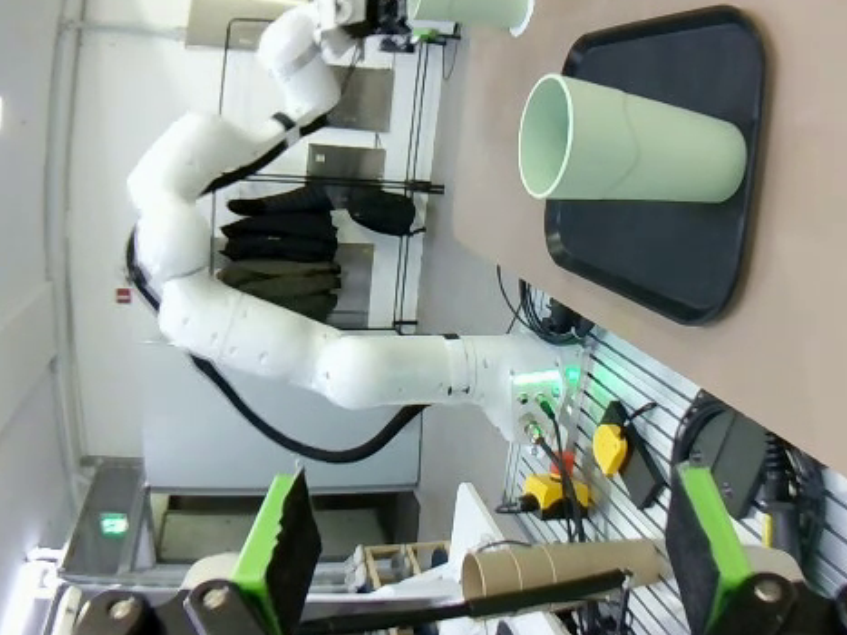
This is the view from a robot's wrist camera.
Question: The cup near column 593, row 144 — how wide is it in reality, in centimeters?
Answer: 7.4

Question: what is distance of the cup near column 593, row 144 to the camera
(Unit: centimeters)
Answer: 41.5

